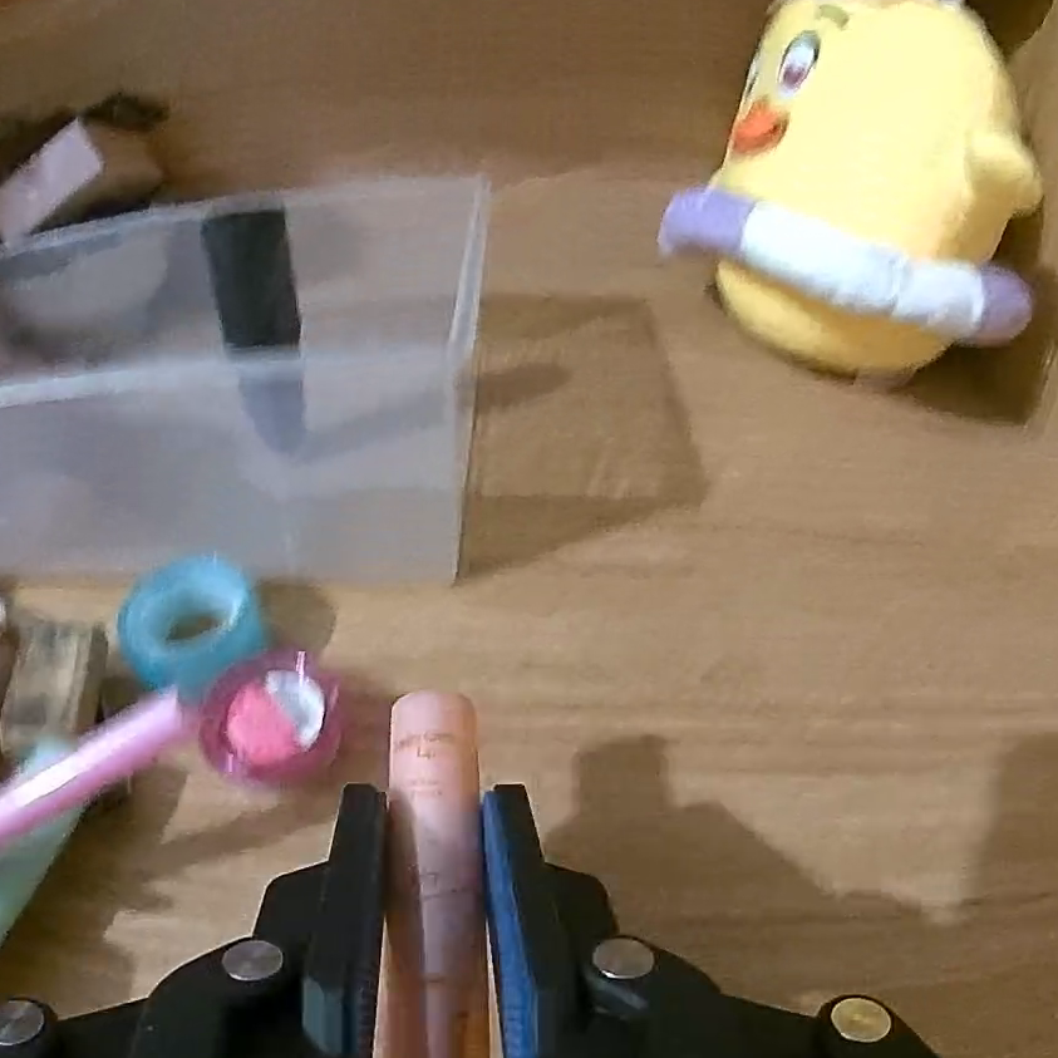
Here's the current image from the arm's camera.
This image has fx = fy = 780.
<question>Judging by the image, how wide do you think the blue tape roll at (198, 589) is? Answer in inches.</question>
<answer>1.5 in</answer>
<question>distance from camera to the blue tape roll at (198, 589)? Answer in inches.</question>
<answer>8.0 in</answer>
